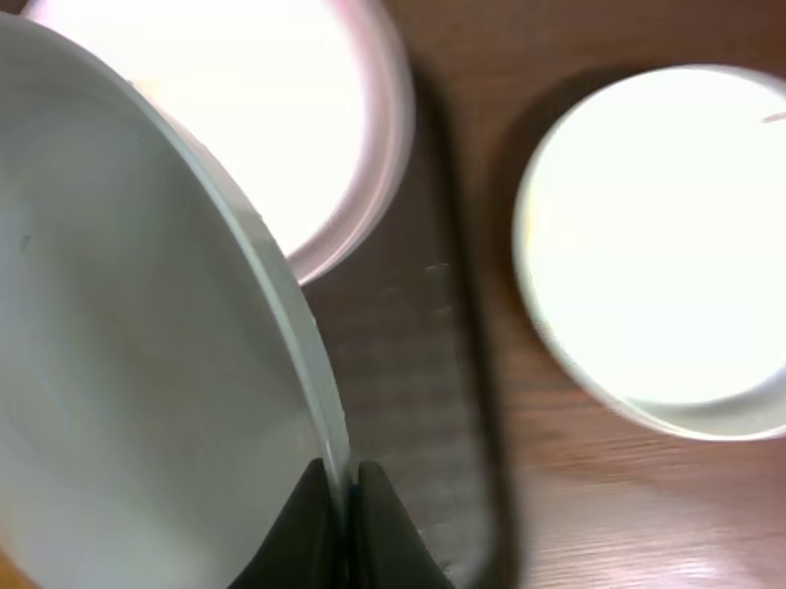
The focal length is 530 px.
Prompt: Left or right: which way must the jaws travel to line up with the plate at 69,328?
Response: The plate at 69,328? left.

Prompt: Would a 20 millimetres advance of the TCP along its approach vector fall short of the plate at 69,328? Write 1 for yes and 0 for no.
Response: 1

